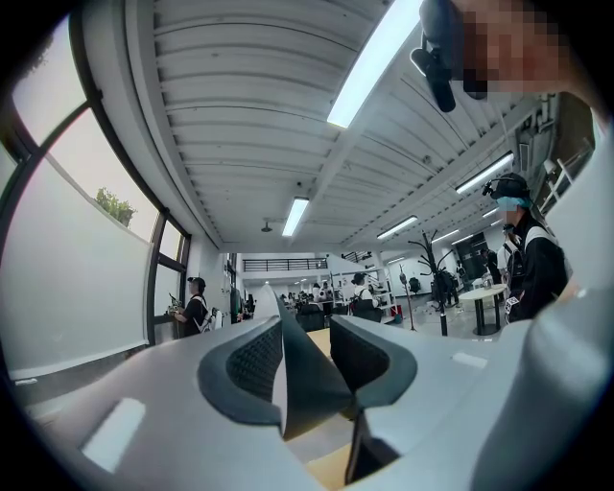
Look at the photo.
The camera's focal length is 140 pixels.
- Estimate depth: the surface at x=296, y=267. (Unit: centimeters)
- 470.7 centimeters
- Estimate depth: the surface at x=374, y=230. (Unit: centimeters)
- 351.1 centimeters
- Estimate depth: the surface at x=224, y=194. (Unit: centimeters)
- 200.7 centimeters
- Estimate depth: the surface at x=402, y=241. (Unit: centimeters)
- 424.7 centimeters
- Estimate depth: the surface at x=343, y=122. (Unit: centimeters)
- 90.6 centimeters
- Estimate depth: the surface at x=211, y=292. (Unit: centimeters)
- 219.0 centimeters
